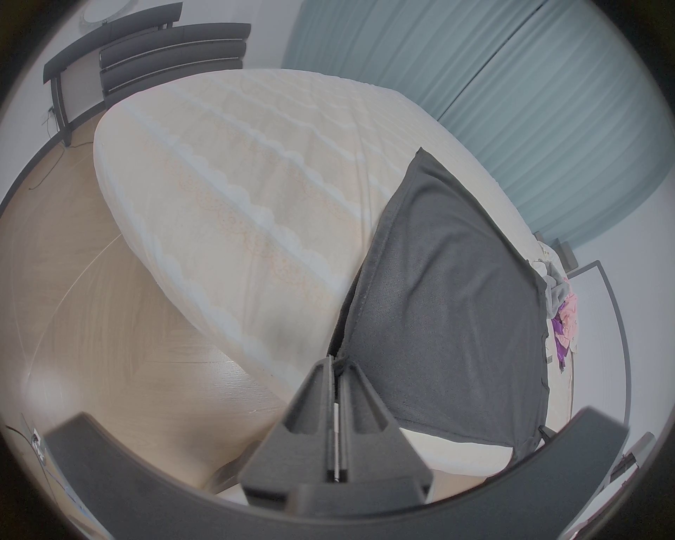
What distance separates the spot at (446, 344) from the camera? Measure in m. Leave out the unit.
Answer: 0.154
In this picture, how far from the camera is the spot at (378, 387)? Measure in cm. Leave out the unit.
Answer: 11.8
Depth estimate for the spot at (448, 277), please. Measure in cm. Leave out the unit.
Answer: 19.0
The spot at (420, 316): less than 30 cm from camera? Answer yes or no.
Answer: yes
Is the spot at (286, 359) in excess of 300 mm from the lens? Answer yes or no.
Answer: no
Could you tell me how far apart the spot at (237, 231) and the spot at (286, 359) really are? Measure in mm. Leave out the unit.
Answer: 97
